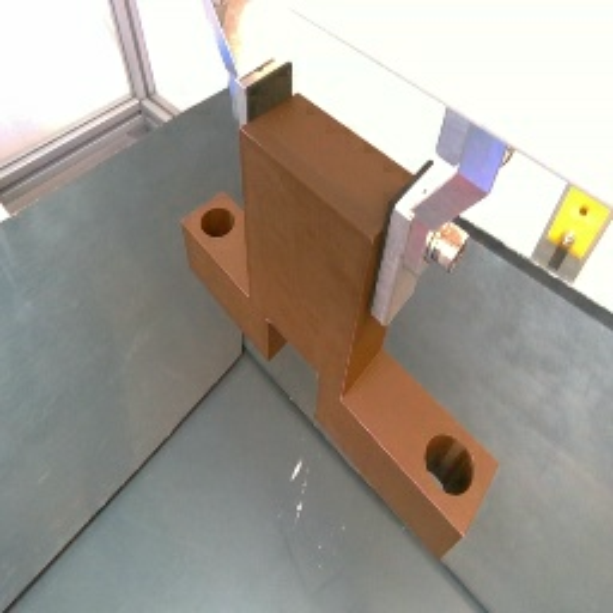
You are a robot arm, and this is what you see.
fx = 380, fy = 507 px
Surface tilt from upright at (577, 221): 2°
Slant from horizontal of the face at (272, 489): 0°
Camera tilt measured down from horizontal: 49°
